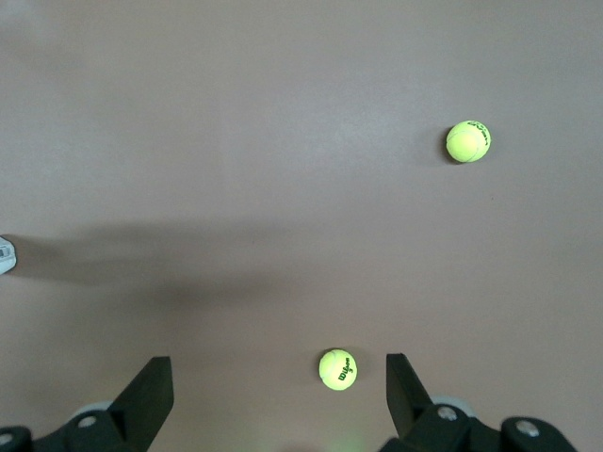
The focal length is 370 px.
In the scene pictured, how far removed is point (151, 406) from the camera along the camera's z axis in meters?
0.129

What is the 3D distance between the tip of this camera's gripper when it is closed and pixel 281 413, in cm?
63.1

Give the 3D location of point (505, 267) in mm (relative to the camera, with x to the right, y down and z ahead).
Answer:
(371, 75, 667)

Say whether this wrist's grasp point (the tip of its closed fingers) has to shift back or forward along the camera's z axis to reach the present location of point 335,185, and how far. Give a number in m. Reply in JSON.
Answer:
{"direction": "forward", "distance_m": 0.478}

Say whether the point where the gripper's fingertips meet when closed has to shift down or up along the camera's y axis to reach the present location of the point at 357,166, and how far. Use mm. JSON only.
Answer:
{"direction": "up", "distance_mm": 167}

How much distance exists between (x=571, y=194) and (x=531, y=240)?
0.105 meters

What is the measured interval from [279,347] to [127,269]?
315 millimetres

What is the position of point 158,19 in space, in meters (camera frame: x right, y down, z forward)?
(-0.239, -0.343, 0.594)

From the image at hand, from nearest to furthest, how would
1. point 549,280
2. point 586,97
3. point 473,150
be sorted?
point 473,150 → point 586,97 → point 549,280

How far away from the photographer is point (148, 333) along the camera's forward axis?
68.4 centimetres

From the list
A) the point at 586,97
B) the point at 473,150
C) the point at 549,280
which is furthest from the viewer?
the point at 549,280

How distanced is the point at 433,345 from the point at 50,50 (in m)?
0.852

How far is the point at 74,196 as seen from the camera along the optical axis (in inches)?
25.27

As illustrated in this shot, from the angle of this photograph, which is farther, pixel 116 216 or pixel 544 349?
pixel 544 349

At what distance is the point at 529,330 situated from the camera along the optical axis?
68.7cm

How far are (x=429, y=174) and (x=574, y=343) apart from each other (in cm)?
43.7

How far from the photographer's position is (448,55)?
60.6 cm

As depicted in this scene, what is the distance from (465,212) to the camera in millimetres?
650

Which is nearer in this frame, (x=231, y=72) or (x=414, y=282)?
(x=231, y=72)

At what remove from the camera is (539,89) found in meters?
0.616

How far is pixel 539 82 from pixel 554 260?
31.8 cm

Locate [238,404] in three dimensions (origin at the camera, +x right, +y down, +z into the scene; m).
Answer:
(-0.127, 0.347, 0.710)

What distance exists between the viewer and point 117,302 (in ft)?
2.212

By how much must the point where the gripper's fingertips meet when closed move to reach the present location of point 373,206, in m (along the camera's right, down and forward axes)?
(0.134, -0.097, 0.484)

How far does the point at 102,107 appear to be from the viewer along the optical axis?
617 millimetres

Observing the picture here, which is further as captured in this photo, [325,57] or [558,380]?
[558,380]

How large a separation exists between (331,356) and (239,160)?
38.6 centimetres
